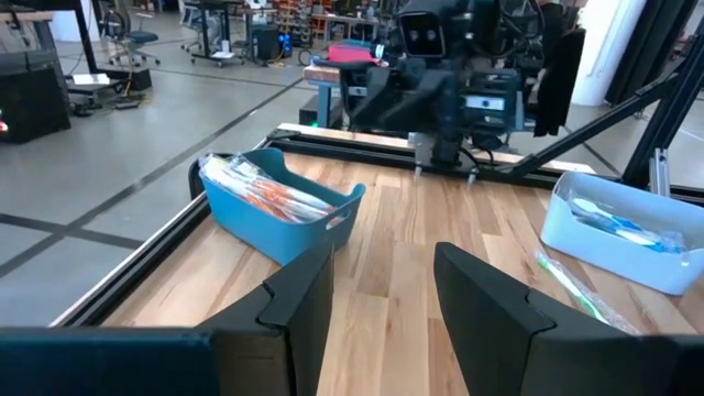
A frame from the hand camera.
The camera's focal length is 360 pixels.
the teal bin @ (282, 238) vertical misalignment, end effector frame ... down 12.4 cm
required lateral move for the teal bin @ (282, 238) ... left
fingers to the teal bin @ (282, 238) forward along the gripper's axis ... 27.3 cm
